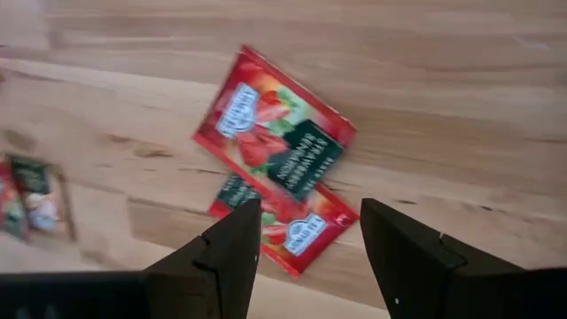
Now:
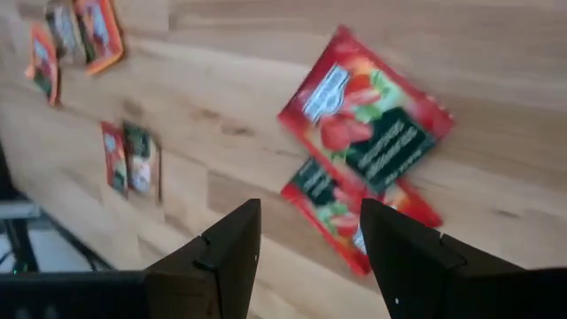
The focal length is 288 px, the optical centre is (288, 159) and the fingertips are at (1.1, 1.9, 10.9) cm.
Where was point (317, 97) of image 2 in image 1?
[230, 114]
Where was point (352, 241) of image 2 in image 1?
[283, 247]
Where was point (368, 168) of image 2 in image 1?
[290, 178]
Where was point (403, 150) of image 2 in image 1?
[318, 158]
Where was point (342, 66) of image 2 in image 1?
[249, 83]
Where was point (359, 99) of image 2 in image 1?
[271, 114]
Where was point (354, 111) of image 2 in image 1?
[268, 126]
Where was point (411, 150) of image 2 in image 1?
[324, 157]
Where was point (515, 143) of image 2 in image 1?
[406, 143]
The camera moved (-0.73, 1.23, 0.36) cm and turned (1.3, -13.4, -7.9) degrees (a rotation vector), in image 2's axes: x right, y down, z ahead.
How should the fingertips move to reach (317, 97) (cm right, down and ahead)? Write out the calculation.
In image 1: (230, 114)
Lens distortion: small
With the camera's turn undone = (230, 114) rotated by (-1.3, 13.4, 7.9) degrees = (304, 119)
Shift in y = 119 - 97 = 22 px
Pixels from centre = 119 - 159 = -40 px
Depth = (focal length * move down - pixels from centre * move ahead) / shift = (288 * 1.23 - (-40) * 0.36) / 22 = (354.24 - (-14.4)) / 22 = 368.64 / 22 = 16.8 cm
Right of the camera = (x - centre x) * depth / focal length = (317 - 288) * 16.8 / 288 = 1.7 cm
Down from the camera = (y - centre y) * depth / focal length = (97 - 159) * 16.8 / 288 = -3.6 cm
From the fingertips = (right, down, depth) - fingertips = (1.7, -3.6, 16.8) - (1.1, 1.9, 10.9) = (0.6, -5.5, 5.9) cm
Between the fingers? no
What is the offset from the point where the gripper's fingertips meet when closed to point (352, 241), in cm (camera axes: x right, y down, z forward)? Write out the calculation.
In image 1: (283, 247)
Lens distortion: small
With the camera's turn undone = (283, 247) rotated by (-1.3, 13.4, 7.9) degrees = (338, 259)
Shift in y = 259 - 241 = 18 px
Pixels from centre = 259 - 159 = 100 px
Depth = (focal length * move down - pixels from centre * move ahead) / shift = (288 * 1.23 - 100 * 0.36) / 18 = (354.24 - 36) / 18 = 318.24 / 18 = 17.7 cm
Right of the camera = (x - centre x) * depth / focal length = (352 - 288) * 17.7 / 288 = 3.9 cm
Down from the camera = (y - centre y) * depth / focal length = (241 - 159) * 17.7 / 288 = 5.0 cm
From the fingertips = (right, down, depth) - fingertips = (3.9, 5.0, 17.7) - (1.1, 1.9, 10.9) = (2.8, 3.1, 6.8) cm
Between the fingers? no
